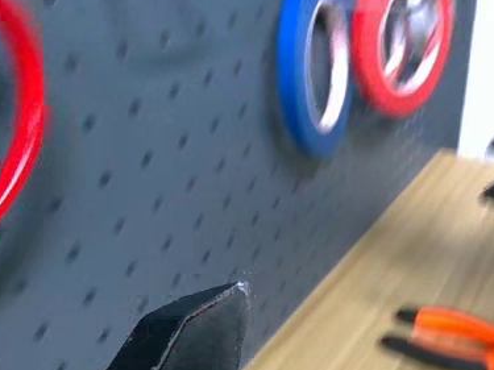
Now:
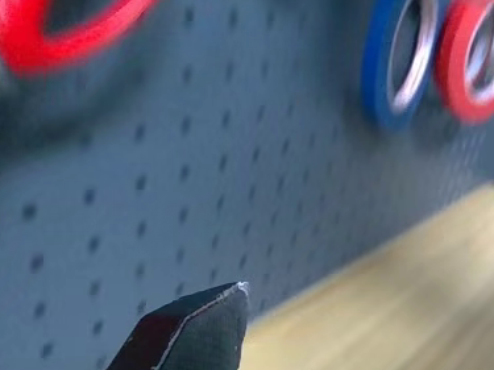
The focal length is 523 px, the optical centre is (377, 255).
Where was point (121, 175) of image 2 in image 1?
[69, 294]
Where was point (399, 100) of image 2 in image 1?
[327, 118]
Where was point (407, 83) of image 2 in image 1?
[331, 99]
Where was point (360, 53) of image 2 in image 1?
[276, 86]
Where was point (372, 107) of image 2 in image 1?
[301, 135]
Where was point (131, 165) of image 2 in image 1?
[75, 281]
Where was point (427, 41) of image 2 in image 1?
[341, 53]
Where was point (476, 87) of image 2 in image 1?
[402, 79]
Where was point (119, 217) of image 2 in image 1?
[79, 332]
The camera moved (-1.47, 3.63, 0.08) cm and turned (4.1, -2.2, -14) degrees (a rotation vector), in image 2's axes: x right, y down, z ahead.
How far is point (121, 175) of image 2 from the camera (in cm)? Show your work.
Same point in image 1: (69, 294)
Lens distortion: small
Without the rotation = (69, 294) rotated by (-4.1, 2.2, 14) degrees = (90, 258)
Shift in y = 258 - 175 = 83 px
Pixels from centre = 258 - 255 = 3 px
Depth = (focal length * move down - pixels from centre * move ahead) / shift = (523 * 3.63 - 3 * 0.08) / 83 = (1898.49 - 0.24) / 83 = 1898.25 / 83 = 22.9 cm
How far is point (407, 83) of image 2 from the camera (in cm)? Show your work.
Same point in image 1: (331, 99)
Lens distortion: small
Without the rotation = (331, 99) rotated by (-4.1, 2.2, 14) degrees = (385, 135)
Shift in y = 135 - 83 = 52 px
Pixels from centre = 135 - 255 = -120 px
Depth = (focal length * move down - pixels from centre * move ahead) / shift = (523 * 3.63 - (-120) * 0.08) / 52 = (1898.49 - (-9.6)) / 52 = 1908.09 / 52 = 36.7 cm
